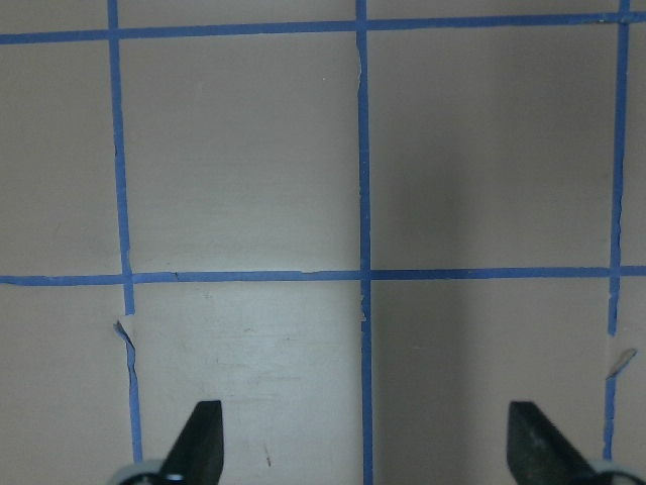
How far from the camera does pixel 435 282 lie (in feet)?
1.514

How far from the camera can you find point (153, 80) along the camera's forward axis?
45.6cm

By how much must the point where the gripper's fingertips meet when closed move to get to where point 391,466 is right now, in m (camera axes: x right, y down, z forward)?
(0.055, 0.170, 0.320)

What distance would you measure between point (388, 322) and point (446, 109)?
214 millimetres

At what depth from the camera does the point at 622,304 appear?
454 millimetres

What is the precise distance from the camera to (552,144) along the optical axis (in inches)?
17.49

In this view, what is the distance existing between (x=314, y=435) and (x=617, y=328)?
31.9 centimetres

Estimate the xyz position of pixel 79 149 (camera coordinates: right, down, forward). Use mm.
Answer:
(-245, -95, 465)

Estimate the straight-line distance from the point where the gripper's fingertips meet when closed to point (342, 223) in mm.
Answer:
310

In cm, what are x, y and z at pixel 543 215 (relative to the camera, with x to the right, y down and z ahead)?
(21.0, -2.8, 45.1)

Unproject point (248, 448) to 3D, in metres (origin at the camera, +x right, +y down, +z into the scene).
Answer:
(-0.080, 0.211, 0.486)

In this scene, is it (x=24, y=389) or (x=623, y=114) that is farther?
(x=24, y=389)

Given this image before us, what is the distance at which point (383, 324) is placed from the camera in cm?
46.8

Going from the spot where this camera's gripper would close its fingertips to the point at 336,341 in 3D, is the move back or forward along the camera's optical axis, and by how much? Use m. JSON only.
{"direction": "forward", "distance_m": 0.311}

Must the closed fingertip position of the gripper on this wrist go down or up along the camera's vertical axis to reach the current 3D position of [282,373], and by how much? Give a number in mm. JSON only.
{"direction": "down", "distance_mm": 74}

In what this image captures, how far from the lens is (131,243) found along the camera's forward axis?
0.472 m

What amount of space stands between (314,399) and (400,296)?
0.137m

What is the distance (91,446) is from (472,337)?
413 mm

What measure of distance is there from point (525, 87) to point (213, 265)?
13.62 inches

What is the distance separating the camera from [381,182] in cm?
45.5

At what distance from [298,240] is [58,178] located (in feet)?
0.818

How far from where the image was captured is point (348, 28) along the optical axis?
0.443m

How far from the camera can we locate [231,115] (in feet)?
1.494

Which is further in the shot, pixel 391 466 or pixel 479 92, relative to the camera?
pixel 391 466
